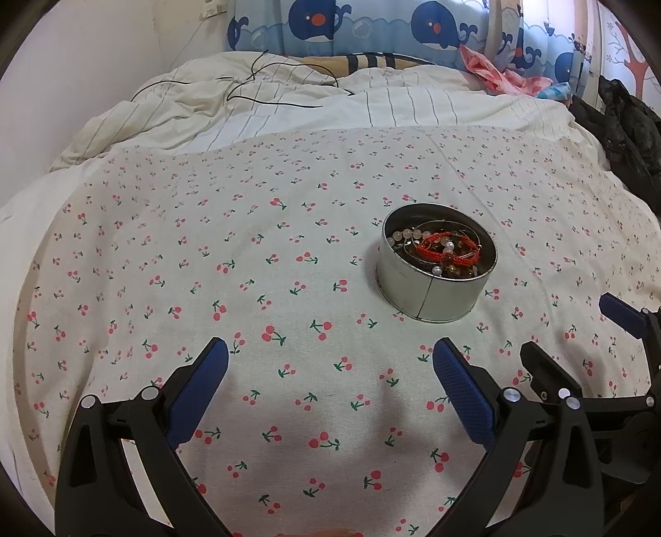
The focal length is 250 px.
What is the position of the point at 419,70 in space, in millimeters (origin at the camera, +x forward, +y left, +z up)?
(665, -330, 717)

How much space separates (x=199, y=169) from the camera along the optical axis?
38.7cm

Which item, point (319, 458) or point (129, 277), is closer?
point (319, 458)

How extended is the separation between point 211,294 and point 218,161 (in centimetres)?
30.1

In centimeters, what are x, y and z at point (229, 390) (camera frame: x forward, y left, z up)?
(15.8, 7.1, -8.7)

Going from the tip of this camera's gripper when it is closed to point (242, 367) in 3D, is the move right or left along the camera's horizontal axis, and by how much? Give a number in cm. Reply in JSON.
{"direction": "left", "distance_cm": 6.2}

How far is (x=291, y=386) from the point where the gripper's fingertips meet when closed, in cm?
5.9

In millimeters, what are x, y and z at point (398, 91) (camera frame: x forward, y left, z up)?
(502, -175, 439)

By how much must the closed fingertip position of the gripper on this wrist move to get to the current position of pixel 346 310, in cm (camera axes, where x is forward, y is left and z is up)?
(6.3, -1.5, 0.4)

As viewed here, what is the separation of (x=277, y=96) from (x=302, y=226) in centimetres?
56.4

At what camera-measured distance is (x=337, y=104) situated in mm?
491

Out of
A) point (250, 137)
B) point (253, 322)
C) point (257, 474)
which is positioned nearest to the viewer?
point (257, 474)

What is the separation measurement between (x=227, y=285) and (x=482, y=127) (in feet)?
1.91

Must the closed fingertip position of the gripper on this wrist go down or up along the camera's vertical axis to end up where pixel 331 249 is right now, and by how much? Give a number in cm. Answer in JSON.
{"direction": "up", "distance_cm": 5.3}

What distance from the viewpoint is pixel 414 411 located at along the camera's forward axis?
0.14 m

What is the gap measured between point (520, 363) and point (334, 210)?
239 mm

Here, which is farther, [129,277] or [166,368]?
[129,277]

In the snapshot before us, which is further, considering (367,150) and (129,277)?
(367,150)

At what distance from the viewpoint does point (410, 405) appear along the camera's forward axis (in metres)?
0.14

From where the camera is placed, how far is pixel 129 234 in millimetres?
269

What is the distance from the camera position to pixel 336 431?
137 mm

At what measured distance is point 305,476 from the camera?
0.377 ft

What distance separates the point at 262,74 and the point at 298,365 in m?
0.89

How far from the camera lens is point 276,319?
191 millimetres

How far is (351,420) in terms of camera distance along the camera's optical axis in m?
0.14

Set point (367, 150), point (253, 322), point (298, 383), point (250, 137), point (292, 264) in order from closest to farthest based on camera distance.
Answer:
point (298, 383) < point (253, 322) < point (292, 264) < point (367, 150) < point (250, 137)

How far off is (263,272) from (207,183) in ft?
0.68
